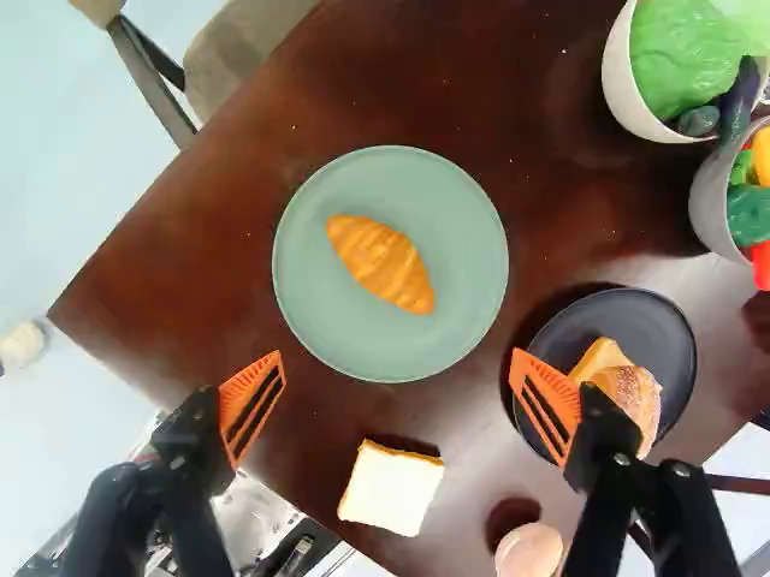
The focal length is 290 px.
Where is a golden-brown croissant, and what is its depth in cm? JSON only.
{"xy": [381, 263], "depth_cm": 28.4}
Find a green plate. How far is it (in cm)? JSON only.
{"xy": [463, 313], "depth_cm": 34.1}
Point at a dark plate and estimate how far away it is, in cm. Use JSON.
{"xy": [676, 343], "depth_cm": 37.2}
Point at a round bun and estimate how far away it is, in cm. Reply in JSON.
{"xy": [634, 398], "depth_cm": 30.9}
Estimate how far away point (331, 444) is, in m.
0.37
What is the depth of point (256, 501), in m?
0.58
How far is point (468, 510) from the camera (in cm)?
40.9
